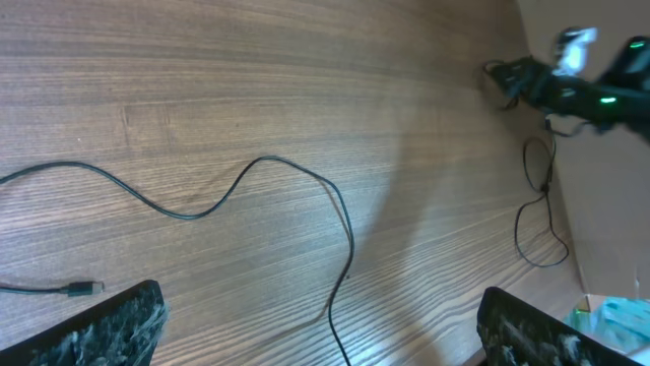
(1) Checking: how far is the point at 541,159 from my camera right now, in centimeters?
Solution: 80.0 cm
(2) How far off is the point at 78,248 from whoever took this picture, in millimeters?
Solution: 269 mm
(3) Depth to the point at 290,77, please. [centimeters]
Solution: 41.3 cm
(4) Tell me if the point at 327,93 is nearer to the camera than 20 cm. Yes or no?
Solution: no
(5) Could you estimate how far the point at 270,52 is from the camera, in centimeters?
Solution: 40.2 cm
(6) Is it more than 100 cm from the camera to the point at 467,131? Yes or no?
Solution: no
